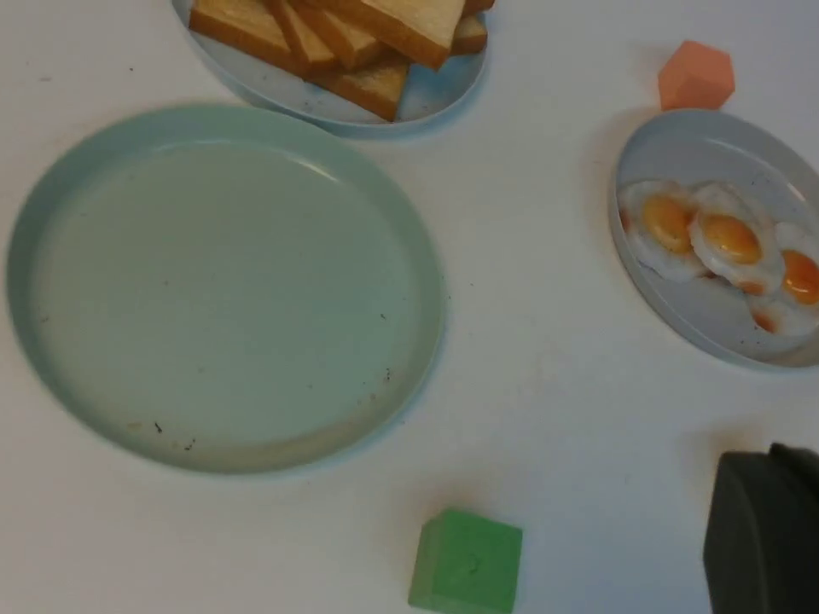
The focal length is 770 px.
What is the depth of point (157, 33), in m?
0.395
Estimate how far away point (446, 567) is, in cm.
29.1
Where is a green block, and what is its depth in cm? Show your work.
Pixel: (472, 547)
Edge pixels: (417, 555), (517, 574)
Size in the image = sqrt((517 - 417)^2 + (574 - 555)^2) = 102 px
Real size: about 4.1 cm
Depth = focal length * real size / size in the image = 770 * 4.1 / 102 = 31.0 cm
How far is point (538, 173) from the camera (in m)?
0.459
